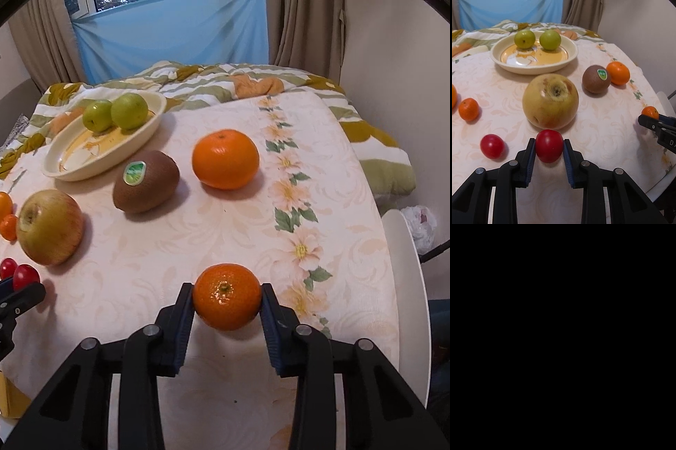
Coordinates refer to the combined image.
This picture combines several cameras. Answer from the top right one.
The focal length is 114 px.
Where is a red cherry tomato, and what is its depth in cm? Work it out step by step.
Location: (549, 145)
Edges: (535, 146), (563, 146)
Apparent size = 563 - 535 = 28 px
Actual size ≈ 2.7 cm
Distance = focal length · actual size / apparent size = 114 · 2.7 / 28 = 11.0 cm
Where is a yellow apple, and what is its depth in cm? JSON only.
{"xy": [550, 100], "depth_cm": 11.5}
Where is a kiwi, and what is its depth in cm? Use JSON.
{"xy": [596, 79], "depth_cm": 17.1}
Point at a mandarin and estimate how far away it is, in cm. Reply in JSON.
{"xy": [618, 73], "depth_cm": 19.3}
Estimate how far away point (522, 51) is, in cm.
25.0
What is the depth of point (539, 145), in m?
0.104
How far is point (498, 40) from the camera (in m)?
0.620
